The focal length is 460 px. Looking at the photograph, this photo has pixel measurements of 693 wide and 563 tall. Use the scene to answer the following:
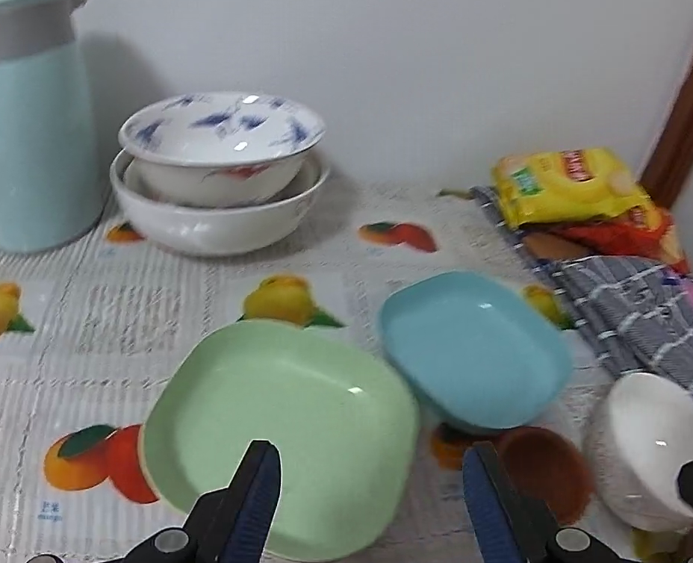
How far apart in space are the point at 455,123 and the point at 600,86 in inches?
9.38

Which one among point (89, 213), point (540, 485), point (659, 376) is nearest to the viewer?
point (540, 485)

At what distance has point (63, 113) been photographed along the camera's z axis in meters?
0.316

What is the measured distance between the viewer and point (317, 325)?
0.346 metres

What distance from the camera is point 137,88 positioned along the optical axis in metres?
0.428

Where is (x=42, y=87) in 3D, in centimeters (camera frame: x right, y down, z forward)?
(-24.3, -16.3, 28.7)

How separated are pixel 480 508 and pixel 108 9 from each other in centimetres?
51.3

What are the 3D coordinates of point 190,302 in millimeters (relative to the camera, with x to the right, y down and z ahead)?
(-121, 14, 342)

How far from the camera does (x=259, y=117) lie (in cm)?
45.0

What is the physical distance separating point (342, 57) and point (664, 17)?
0.489m

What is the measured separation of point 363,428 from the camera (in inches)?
10.56

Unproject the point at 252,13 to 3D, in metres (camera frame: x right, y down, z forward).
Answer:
(-0.100, -0.280, 0.413)

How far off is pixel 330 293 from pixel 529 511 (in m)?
0.299

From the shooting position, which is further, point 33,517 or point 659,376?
point 659,376

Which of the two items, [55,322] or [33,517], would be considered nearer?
[33,517]

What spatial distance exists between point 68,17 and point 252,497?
1.311 feet

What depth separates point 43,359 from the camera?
0.274 metres

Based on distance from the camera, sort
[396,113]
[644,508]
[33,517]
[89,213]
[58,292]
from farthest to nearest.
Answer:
[396,113], [89,213], [58,292], [644,508], [33,517]

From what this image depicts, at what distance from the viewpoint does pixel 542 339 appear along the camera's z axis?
0.350 metres

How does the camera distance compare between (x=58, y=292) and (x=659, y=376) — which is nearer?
(x=659, y=376)

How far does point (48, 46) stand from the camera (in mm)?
275

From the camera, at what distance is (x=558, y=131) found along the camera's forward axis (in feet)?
1.906

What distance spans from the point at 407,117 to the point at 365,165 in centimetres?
7.9
